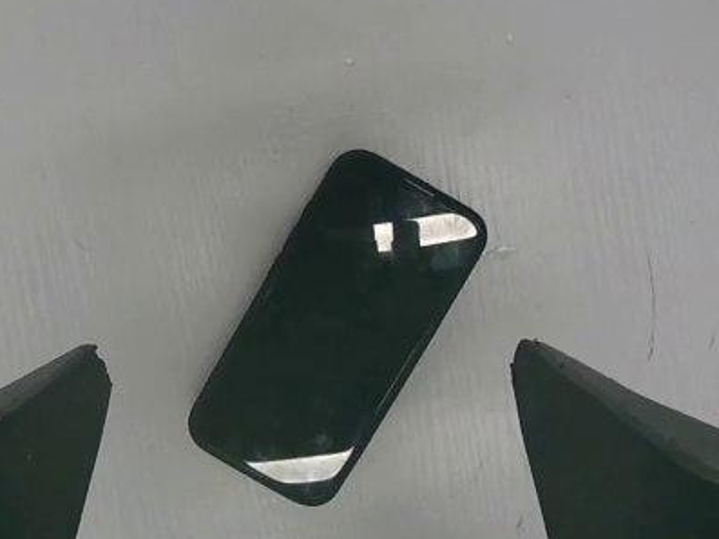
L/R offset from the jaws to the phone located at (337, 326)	1.1 centimeters right.
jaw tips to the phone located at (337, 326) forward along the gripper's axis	9.8 centimeters.
